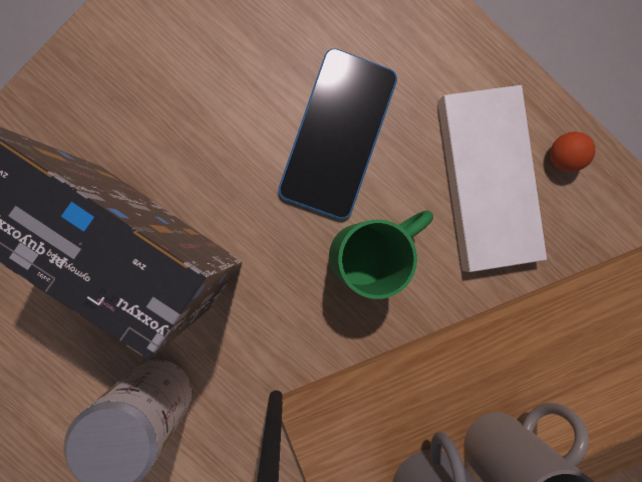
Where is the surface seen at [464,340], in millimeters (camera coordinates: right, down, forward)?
(144, 100, 444)

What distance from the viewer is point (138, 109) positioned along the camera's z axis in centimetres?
43.9

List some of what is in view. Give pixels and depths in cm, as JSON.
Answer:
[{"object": "box", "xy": [104, 246], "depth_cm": 25.1}, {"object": "phone", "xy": [337, 134], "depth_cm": 44.4}, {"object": "can", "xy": [127, 425], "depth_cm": 31.9}]

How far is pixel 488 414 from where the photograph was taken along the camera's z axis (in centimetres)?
44.4

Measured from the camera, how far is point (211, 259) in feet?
1.074

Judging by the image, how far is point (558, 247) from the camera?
0.468 m

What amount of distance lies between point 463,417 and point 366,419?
98mm

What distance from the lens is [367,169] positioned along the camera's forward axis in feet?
1.490

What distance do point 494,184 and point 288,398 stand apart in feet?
0.957

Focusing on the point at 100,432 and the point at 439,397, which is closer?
the point at 100,432

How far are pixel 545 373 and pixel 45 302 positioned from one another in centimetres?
50.0

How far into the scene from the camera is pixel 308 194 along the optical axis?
442 mm

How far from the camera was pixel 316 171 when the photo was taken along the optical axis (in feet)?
1.451

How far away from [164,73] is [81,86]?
3.16 inches

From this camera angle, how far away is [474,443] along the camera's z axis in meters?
0.422

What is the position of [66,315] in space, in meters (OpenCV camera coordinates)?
(-0.248, 0.073, 0.434)

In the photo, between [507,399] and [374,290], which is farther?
[507,399]
